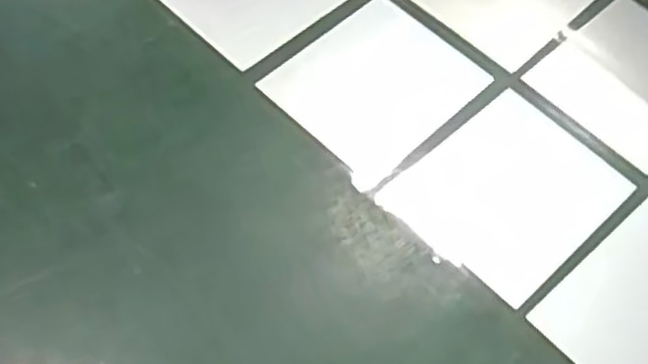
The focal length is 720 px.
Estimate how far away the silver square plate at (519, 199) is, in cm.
34.1
